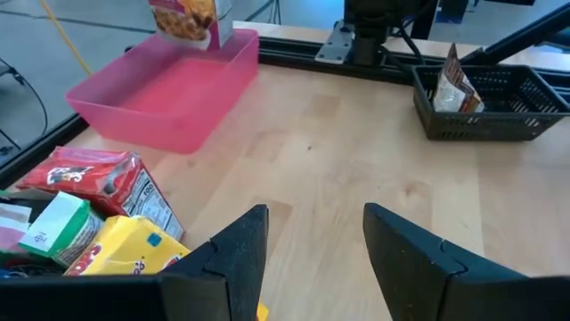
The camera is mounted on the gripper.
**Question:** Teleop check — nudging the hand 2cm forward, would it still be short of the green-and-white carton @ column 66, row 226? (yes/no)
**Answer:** Yes

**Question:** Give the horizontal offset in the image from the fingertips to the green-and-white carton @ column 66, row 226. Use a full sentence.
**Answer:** Measured sideways from the fingers, the position of the green-and-white carton @ column 66, row 226 is 13.8cm left.

